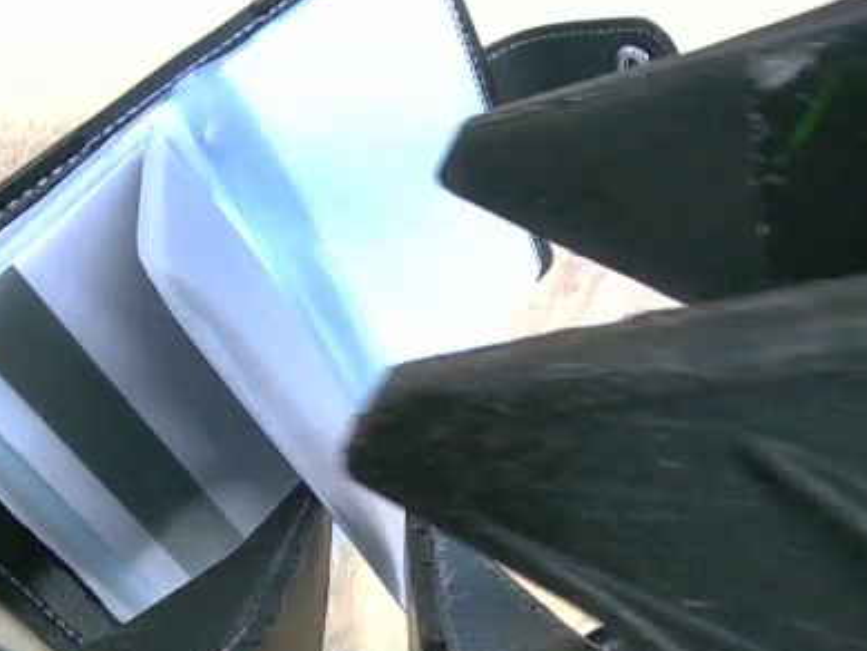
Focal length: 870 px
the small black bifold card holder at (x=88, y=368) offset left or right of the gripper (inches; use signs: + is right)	-2
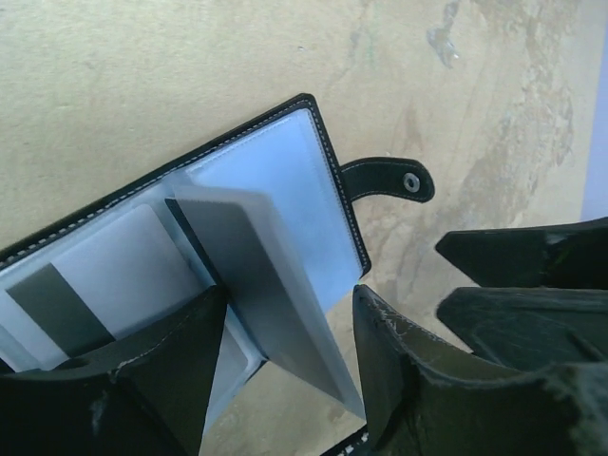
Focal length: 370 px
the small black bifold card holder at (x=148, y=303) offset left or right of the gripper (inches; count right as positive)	-2
